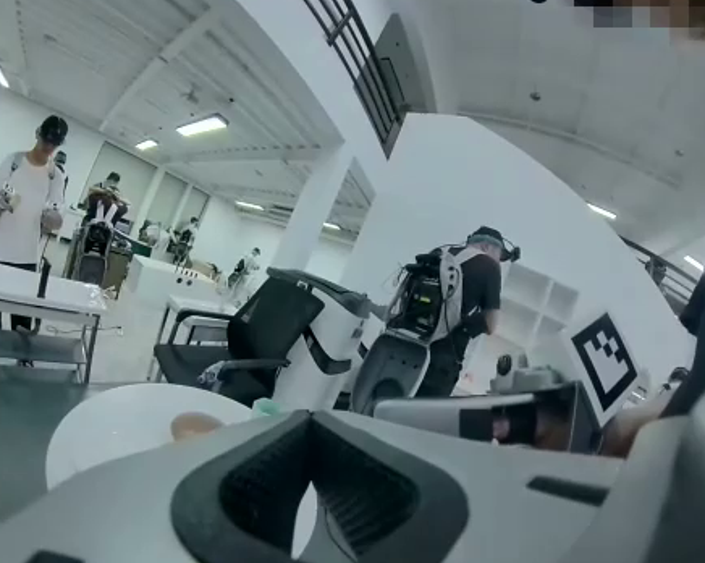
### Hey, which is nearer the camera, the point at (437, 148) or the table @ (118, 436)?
The table @ (118, 436)

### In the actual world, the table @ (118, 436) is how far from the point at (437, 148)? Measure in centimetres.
358.1cm

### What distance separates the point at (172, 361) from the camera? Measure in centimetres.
88.7cm

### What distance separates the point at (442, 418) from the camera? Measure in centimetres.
13.7cm

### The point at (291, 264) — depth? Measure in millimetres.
2057mm

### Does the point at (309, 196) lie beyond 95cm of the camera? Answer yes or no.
Yes

